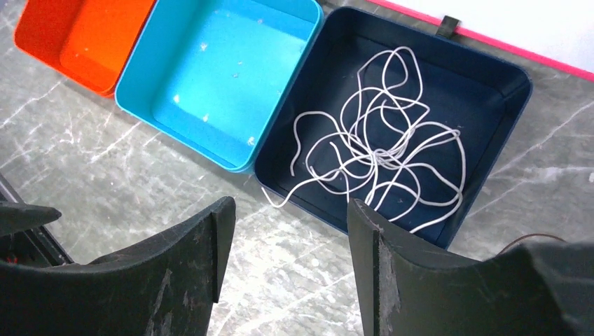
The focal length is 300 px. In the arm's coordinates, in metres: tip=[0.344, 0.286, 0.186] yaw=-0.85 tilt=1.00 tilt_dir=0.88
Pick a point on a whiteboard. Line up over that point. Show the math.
Whiteboard: pixel (541, 29)
Where the gripper would land: (339, 201)
Error right in the picture ≈ 0.171 m
Error up in the picture ≈ 0.135 m
Picture right, in the arm's axes = (cos(yaw), sin(yaw)) = (cos(-0.85), sin(-0.85)) = (0.660, -0.751)
Picture up, in the arm's axes = (-sin(yaw), cos(yaw)) = (0.751, 0.660)
Move = error right * picture right + error up * picture up = 0.171 * (0.660, -0.751) + 0.135 * (0.751, 0.660) = (0.214, -0.039) m
New position = tip + move = (0.344, 0.286) + (0.214, -0.039) = (0.558, 0.247) m
Distance to move = sqrt(0.214^2 + (-0.039)^2) = 0.218 m
Lined up already (within 0.02 m)? 0.218 >= 0.02, so no
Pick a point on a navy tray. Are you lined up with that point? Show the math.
Navy tray: pixel (477, 87)
Where the gripper would land: (339, 201)
Error right in the picture ≈ 0.137 m
Error up in the picture ≈ 0.109 m
Picture right, in the arm's axes = (cos(yaw), sin(yaw)) = (cos(-0.85), sin(-0.85)) = (0.660, -0.751)
Picture up, in the arm's axes = (-sin(yaw), cos(yaw)) = (0.751, 0.660)
Move = error right * picture right + error up * picture up = 0.137 * (0.660, -0.751) + 0.109 * (0.751, 0.660) = (0.172, -0.031) m
New position = tip + move = (0.344, 0.286) + (0.172, -0.031) = (0.516, 0.255) m
Distance to move = sqrt(0.172^2 + (-0.031)^2) = 0.175 m
Lined up (within 0.02 m)? 0.175 >= 0.02, so no
